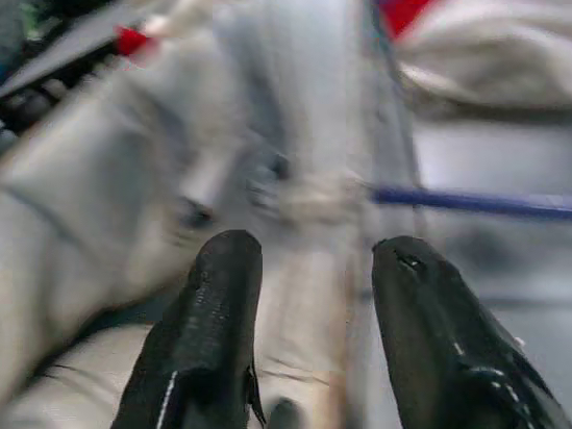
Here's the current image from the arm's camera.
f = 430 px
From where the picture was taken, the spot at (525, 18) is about 20 cm away.
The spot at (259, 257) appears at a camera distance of 9 cm.
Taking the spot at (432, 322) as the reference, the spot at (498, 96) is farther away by 15 cm.
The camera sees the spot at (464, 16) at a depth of 21 cm.
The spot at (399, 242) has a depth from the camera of 9 cm.
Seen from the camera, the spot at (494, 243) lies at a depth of 18 cm.
